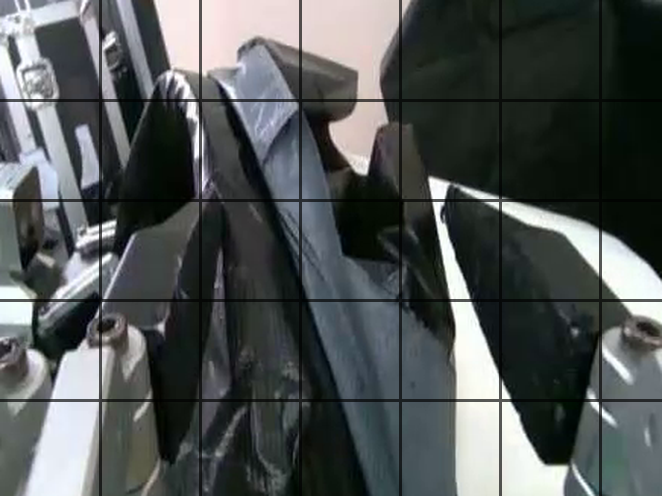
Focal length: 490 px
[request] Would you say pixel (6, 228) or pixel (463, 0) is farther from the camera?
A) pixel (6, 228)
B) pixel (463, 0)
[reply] B)
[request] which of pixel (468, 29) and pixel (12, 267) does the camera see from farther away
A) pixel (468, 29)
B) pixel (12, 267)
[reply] A)
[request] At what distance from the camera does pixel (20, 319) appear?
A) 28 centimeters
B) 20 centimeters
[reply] A)
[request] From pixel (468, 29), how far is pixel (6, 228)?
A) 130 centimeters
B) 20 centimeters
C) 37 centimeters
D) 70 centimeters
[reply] C)
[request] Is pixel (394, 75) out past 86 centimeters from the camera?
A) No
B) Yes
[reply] A)
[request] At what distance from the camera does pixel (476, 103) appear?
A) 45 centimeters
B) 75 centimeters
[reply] A)
